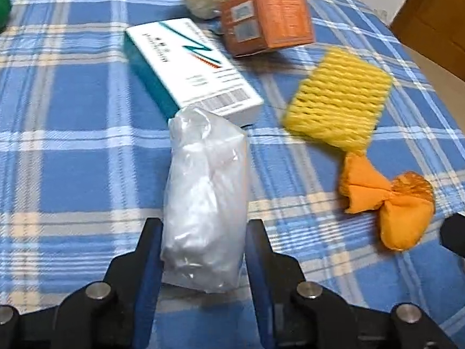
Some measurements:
- Determine whether the white plastic bag at column 207, row 179 is narrower than 0.01 metres.
- No.
- What is the true length of the white plastic bag at column 207, row 179, not its size in pixels?
- About 0.072 metres.
- What distance is the white plastic bag at column 207, row 179 from the camera at?
- About 0.119 metres.
- What is the distance between the camera and the white box at column 180, row 68?
- About 0.188 metres.
